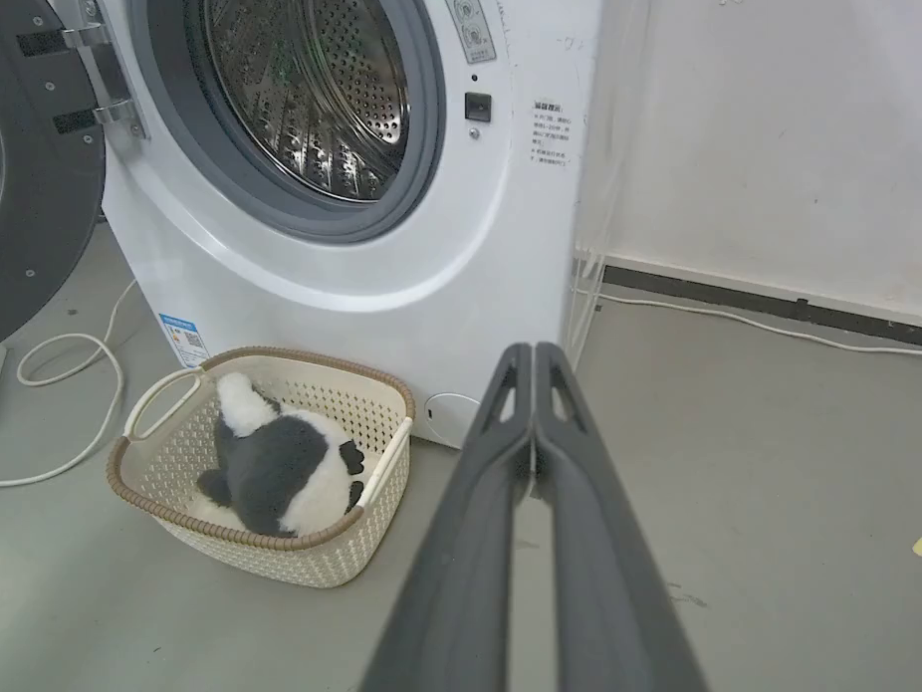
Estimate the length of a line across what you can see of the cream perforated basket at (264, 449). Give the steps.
True span ≈ 25.5 cm
Opposite edges: (227, 563), (297, 351)
Span in the image = sqrt((297 - 227)^2 + (563 - 351)^2) = 223 px
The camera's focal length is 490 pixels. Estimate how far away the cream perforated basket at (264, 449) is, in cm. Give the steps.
Distance = focal length * true span / span in the image = 490 * 25.5 / 223 = 56.0 cm
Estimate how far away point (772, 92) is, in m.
0.78
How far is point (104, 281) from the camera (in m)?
1.03
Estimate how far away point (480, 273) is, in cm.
48.5
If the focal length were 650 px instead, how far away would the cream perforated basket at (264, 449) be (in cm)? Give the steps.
Distance = focal length * true span / span in the image = 650 * 25.5 / 223 = 74.3 cm
